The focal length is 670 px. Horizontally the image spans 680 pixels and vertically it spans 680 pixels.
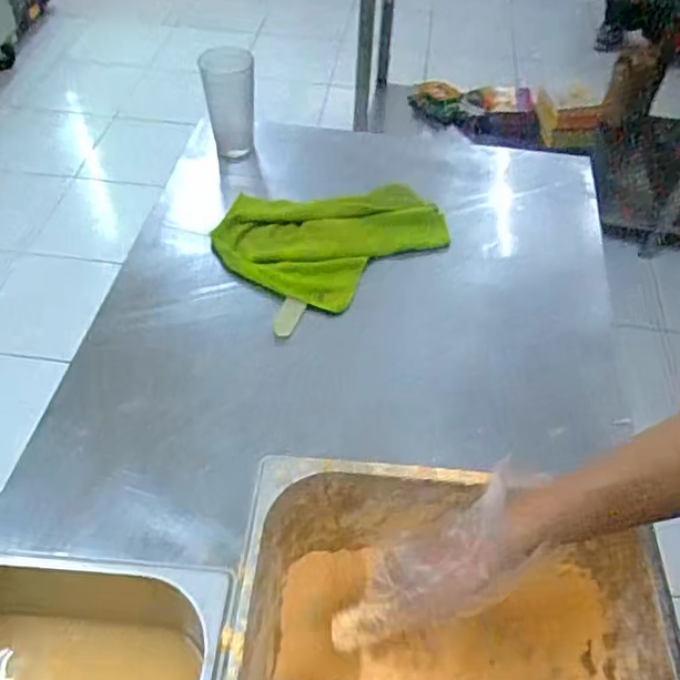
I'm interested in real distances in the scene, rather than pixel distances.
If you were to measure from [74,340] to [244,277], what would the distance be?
159.9cm

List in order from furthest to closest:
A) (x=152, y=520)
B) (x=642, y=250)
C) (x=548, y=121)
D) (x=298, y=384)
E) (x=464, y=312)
1. (x=548, y=121)
2. (x=642, y=250)
3. (x=464, y=312)
4. (x=298, y=384)
5. (x=152, y=520)

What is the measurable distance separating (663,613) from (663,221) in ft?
6.31

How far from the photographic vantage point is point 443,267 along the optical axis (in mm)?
979

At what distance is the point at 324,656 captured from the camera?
2.011 ft

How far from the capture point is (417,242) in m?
0.99

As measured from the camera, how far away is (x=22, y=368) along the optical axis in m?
1.91

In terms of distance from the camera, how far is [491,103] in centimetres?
245.2

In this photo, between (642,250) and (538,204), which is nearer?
(538,204)

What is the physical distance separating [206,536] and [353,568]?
15.4 cm

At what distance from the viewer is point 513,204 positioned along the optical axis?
1056 millimetres

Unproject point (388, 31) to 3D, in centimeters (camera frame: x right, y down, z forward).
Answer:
(17.7, -111.5, 238.1)

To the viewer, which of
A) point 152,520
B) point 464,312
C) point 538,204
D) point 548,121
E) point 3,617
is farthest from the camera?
point 548,121

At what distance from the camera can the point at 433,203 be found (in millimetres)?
1033

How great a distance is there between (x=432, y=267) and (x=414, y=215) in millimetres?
89

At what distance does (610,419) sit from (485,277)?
0.28m

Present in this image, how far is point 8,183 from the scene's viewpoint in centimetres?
237.3

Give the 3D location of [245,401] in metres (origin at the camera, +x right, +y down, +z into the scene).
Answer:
(-0.115, 0.074, 0.818)

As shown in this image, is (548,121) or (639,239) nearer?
(639,239)

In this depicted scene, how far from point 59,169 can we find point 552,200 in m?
1.91

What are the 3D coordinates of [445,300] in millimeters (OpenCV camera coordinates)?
(151, -58, 955)

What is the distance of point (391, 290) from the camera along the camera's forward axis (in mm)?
943

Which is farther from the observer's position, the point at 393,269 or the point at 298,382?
the point at 393,269
